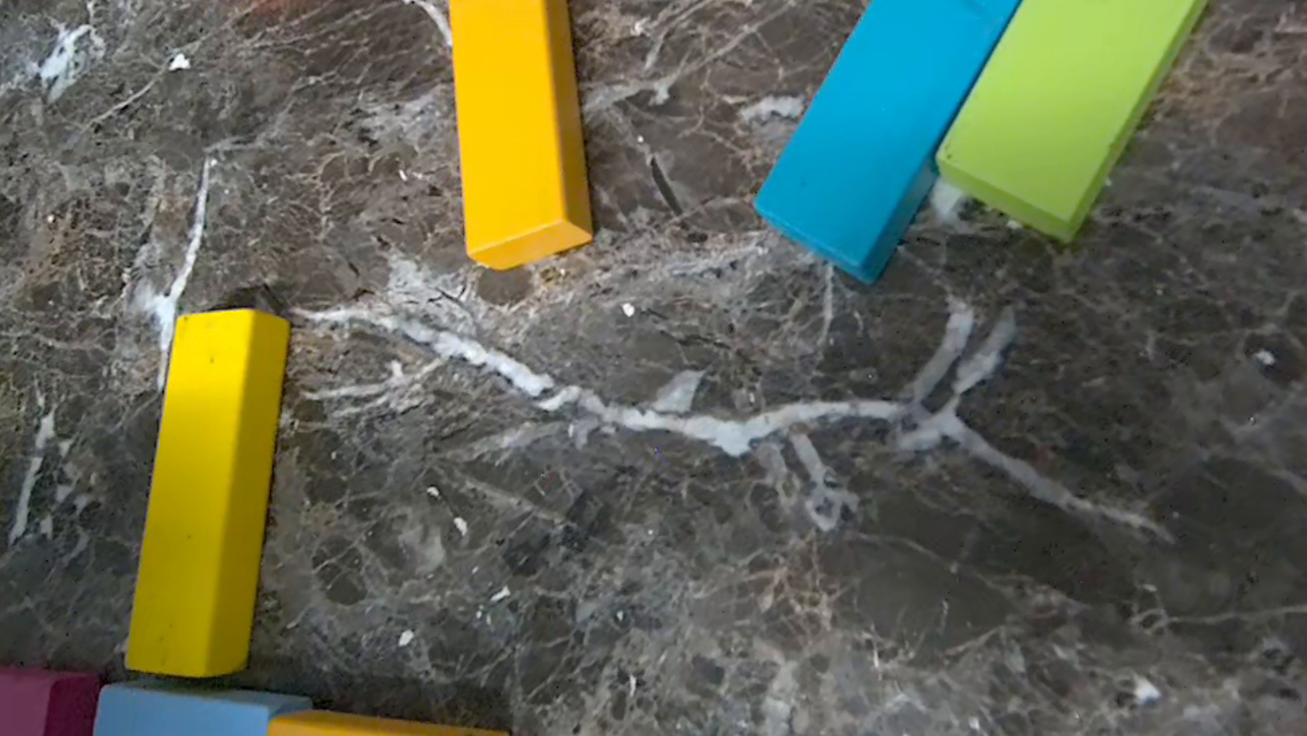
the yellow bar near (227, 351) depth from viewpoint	0.25 metres.
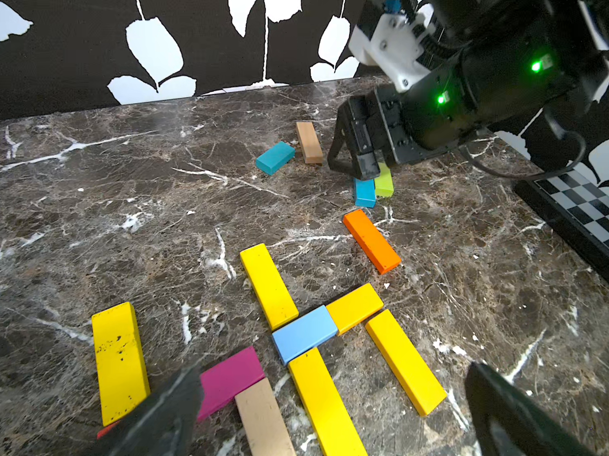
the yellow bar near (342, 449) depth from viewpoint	0.22 metres.
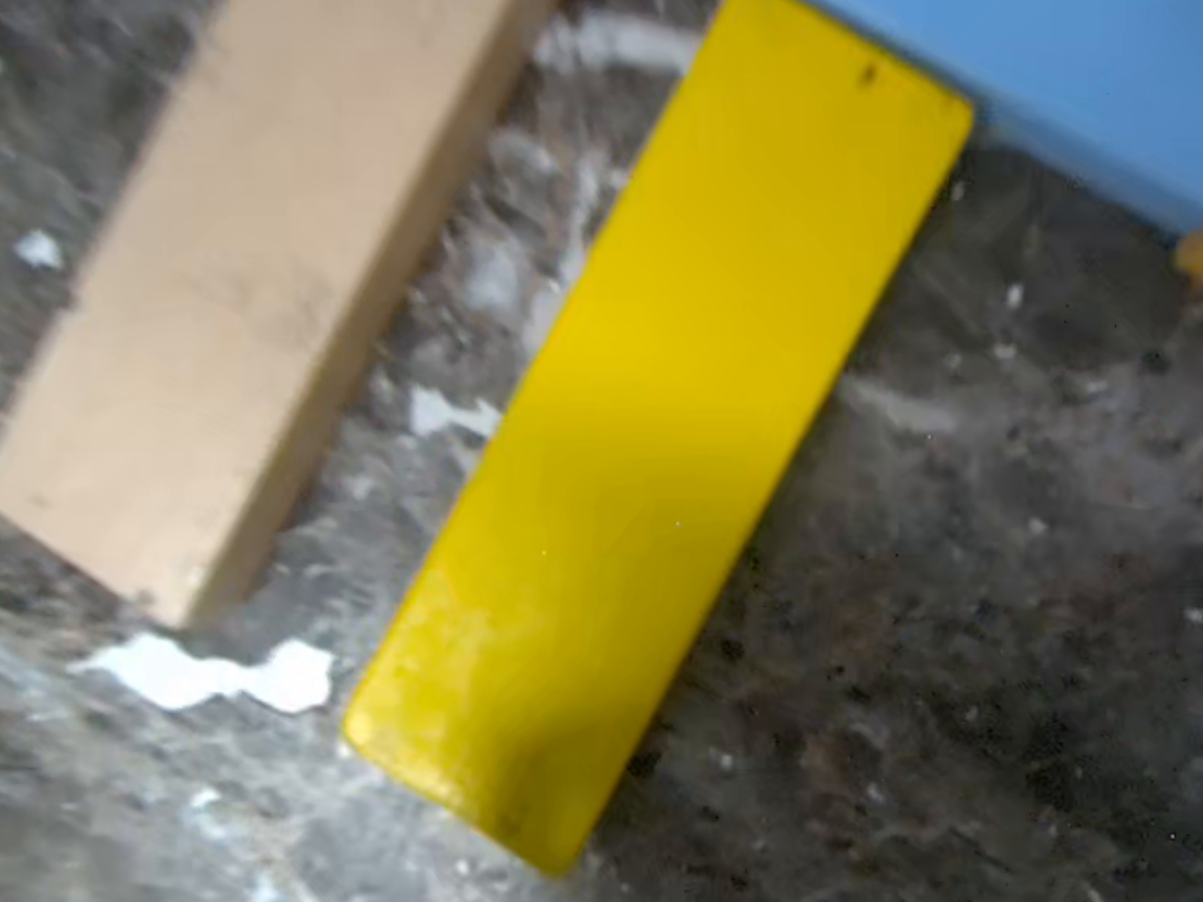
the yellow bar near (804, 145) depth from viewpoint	0.11 metres.
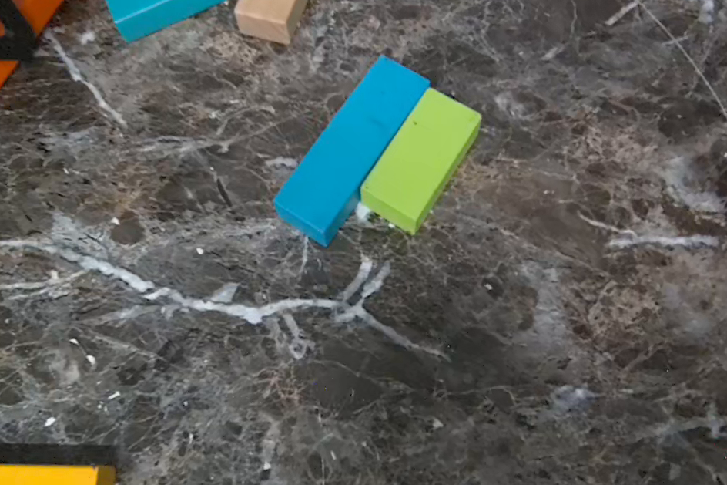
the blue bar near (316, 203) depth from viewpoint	0.23 metres.
